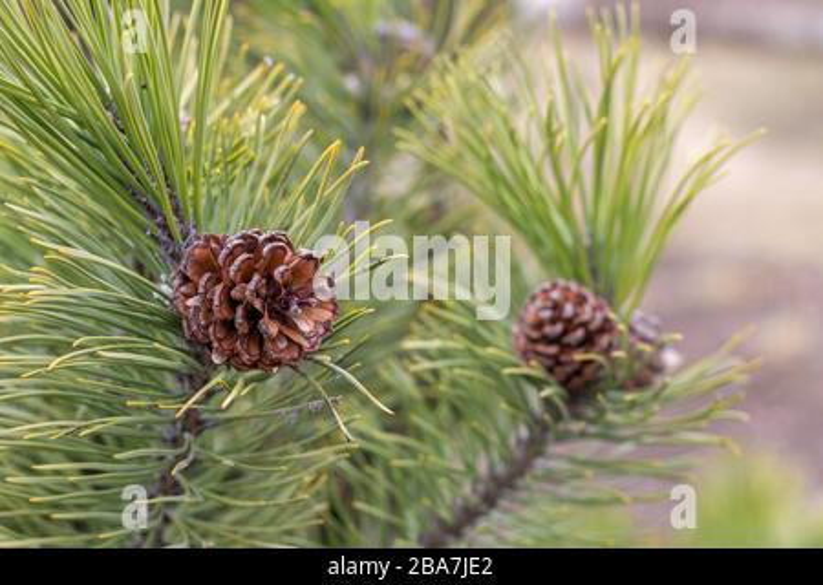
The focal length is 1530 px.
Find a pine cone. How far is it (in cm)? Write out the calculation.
Location: (253, 298)
Opposite edges: (178, 273), (330, 328)
Size in the image = √((330 - 178)² + (328 - 273)²) = 162 px
Physical size ≈ 4.8 cm
Depth = focal length × physical size / size in the image = 1530 × 4.8 / 162 = 45.3 cm
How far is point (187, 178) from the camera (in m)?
0.475
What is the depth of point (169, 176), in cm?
46.7
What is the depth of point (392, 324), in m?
0.633
